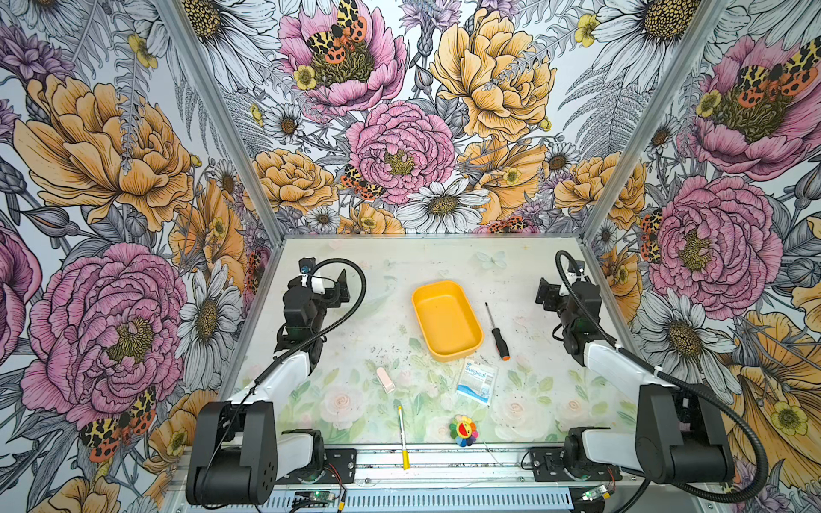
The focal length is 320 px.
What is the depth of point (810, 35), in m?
0.562
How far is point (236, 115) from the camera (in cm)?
92.0
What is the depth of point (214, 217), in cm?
90.0
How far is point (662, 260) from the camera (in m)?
0.903
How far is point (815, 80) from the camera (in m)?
0.554
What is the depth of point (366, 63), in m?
0.830
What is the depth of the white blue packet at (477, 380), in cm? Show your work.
Opposite edges: (472, 399), (482, 362)
Real size: about 10.4 cm
Apparent size = sqrt((482 - 472)^2 + (399 - 362)^2) = 38 px
Distance = focal length * real size / apparent size = 320 * 10.4 / 38 = 87.6 cm
